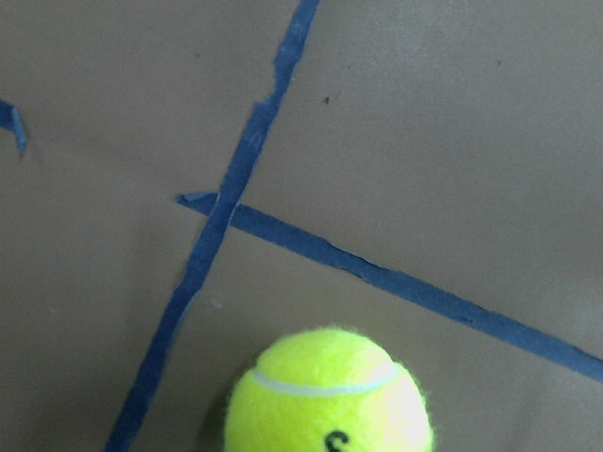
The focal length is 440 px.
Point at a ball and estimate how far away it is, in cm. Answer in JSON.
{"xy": [325, 391], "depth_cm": 12.6}
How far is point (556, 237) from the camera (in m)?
0.186
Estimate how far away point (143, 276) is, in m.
0.178
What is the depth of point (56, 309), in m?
0.177
